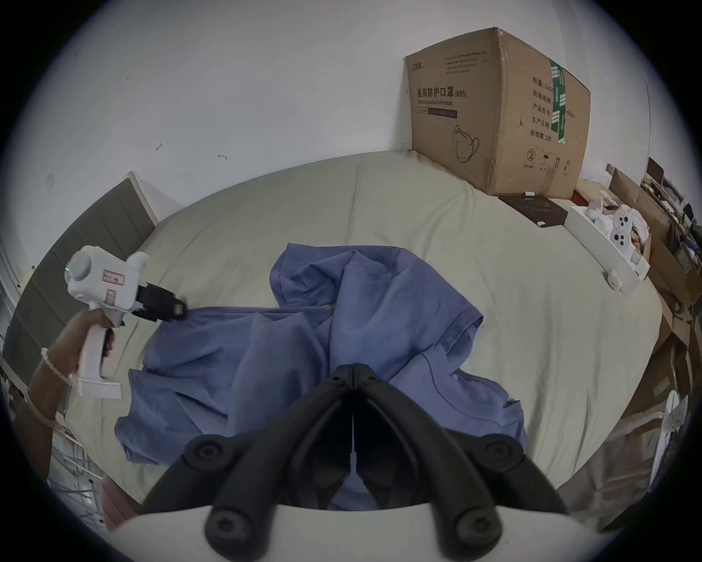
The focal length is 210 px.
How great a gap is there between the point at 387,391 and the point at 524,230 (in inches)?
18.95

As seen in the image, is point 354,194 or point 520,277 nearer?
point 520,277

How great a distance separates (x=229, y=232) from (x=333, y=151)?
0.67 m

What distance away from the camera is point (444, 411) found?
0.15 metres

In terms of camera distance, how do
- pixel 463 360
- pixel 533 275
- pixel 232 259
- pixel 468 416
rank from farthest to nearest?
pixel 232 259 > pixel 533 275 > pixel 463 360 > pixel 468 416

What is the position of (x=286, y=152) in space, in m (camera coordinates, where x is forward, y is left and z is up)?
(0.829, 0.304, 0.608)

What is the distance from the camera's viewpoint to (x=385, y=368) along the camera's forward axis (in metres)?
0.19

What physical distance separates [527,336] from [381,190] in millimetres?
471

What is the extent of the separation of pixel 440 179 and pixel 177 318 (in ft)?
2.41

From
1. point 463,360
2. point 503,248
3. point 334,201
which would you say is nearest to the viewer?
point 463,360

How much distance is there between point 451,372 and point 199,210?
3.310 ft

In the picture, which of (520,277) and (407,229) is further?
(407,229)

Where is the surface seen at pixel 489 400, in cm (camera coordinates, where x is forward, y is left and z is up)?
(15.2, -13.6, -11.7)

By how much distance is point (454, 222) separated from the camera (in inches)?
14.95

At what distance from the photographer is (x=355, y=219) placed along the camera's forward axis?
42.4 cm

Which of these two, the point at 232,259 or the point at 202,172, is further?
the point at 202,172

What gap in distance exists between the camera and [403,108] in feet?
2.44

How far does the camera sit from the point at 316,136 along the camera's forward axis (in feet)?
2.63

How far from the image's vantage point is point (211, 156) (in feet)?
2.44

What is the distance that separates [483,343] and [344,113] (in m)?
1.01

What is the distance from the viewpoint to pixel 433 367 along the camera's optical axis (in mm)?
178

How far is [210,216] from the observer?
0.62 metres

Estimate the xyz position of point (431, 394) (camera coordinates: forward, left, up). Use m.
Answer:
(0.163, -0.074, -0.104)
